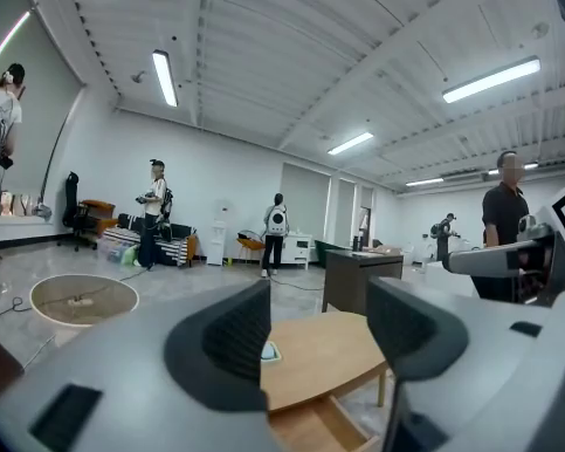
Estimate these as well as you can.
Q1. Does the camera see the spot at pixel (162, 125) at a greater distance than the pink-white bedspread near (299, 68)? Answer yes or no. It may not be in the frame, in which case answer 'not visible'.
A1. not visible

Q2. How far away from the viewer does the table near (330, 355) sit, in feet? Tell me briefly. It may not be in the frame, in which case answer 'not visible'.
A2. Close to 2.1 feet.

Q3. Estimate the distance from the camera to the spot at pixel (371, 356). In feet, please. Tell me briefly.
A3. 2.0 feet from the camera.

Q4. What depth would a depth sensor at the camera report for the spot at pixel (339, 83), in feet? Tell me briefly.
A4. It's about 5.5 feet away.

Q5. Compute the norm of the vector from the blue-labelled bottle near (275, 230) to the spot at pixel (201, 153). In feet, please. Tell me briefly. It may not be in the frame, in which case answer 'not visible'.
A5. not visible

